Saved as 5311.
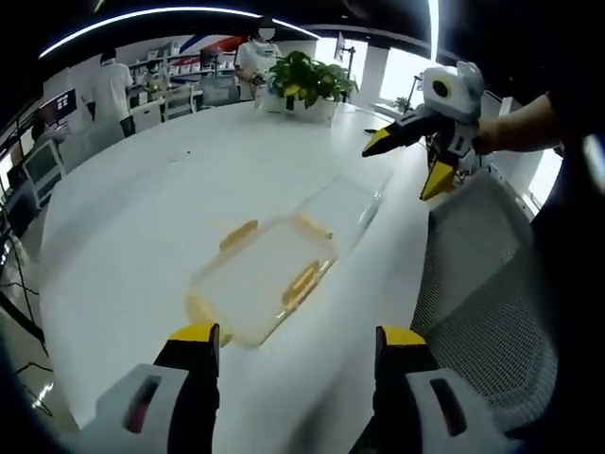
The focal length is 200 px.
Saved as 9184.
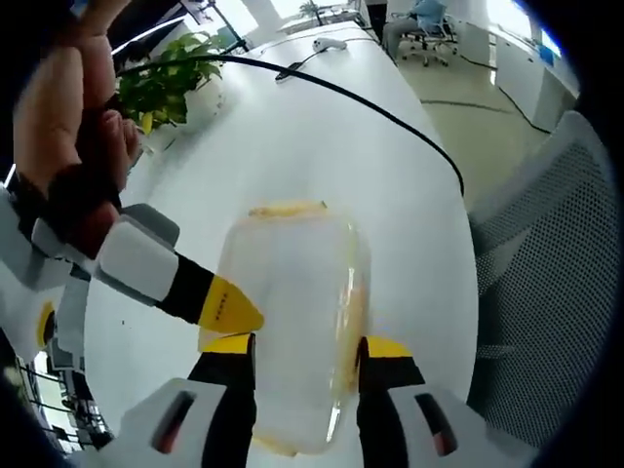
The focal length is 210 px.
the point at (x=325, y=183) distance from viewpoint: 0.249 m
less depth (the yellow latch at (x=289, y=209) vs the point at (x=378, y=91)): the yellow latch at (x=289, y=209)
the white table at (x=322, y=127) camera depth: 0.301 m
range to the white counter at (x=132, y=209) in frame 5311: 0.279 m
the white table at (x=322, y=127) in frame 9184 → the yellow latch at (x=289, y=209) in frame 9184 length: 0.161 m
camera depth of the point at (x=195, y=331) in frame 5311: 0.087 m
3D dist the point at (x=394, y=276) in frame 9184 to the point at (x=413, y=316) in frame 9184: 0.043 m
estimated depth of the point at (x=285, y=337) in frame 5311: 0.179 m
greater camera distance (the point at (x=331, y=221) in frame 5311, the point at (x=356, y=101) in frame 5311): the point at (x=356, y=101) in frame 5311
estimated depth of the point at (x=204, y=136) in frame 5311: 0.553 m
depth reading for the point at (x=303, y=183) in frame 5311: 0.383 m
